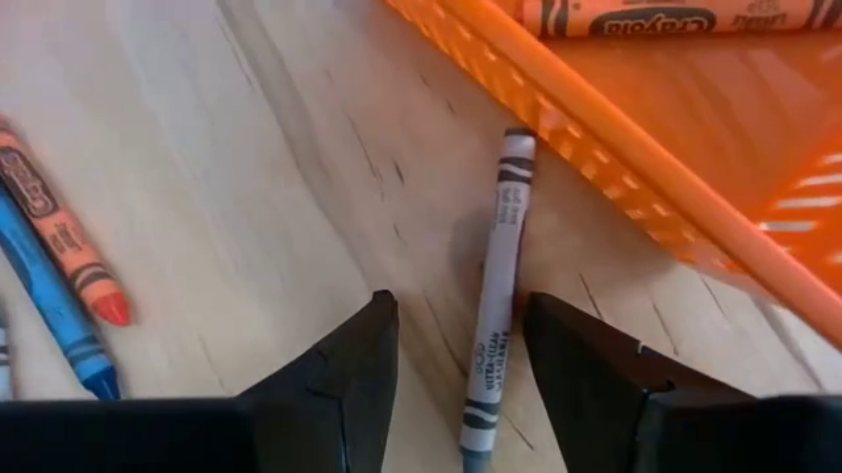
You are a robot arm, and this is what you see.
Panning which way, left or right, would be sensible if you want the orange basket at pixel [691, 120] centred in the shot? -> Right.
In which direction, right or left, would the orange basket at pixel [691, 120] travel across the frame if it were taken away from the middle? -> Right.
Is the blue crayon at pixel [57, 304] closer to the image's left edge than to its right edge? -> Yes.
